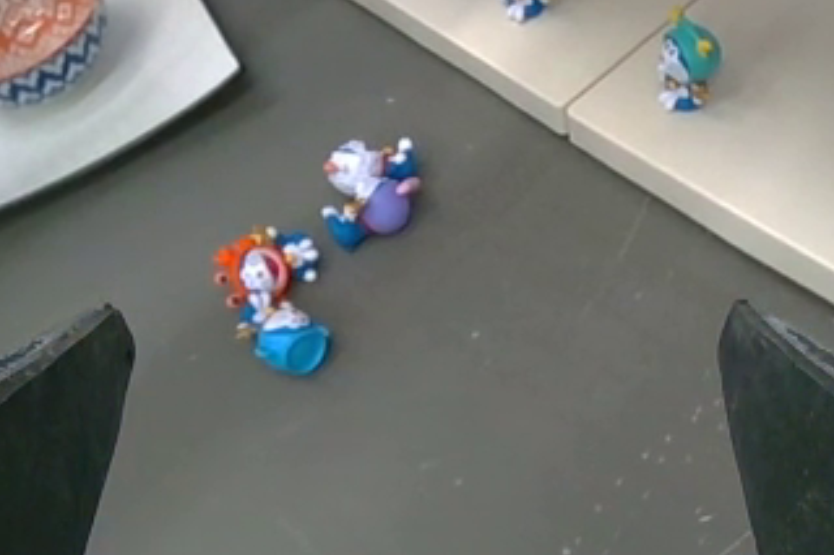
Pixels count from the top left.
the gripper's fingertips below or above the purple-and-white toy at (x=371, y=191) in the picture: Below.
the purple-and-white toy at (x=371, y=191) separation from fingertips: 37.1 centimeters.
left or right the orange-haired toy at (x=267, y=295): Left.
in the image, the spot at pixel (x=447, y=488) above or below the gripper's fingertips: Below.
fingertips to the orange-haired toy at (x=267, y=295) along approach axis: 20.2 centimeters.
